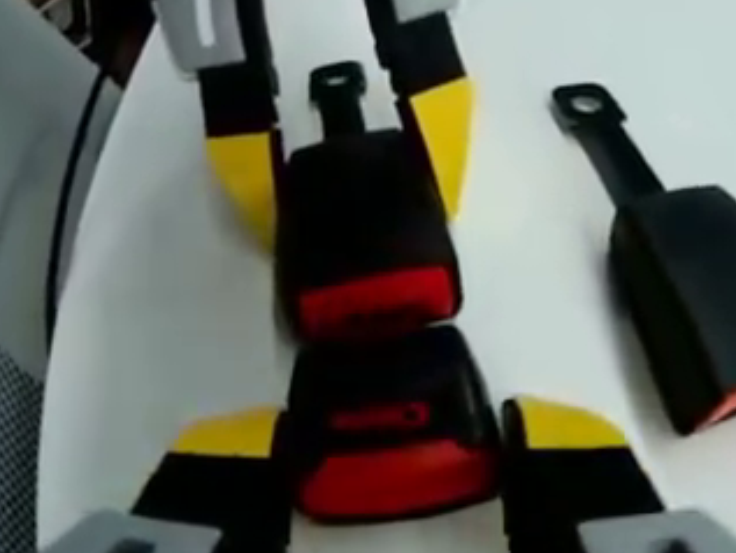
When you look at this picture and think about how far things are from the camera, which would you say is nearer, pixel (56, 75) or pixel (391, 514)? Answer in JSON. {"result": "pixel (391, 514)"}
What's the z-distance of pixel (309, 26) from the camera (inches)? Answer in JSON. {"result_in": 11.0}
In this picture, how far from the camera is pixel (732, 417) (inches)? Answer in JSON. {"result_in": 4.4}
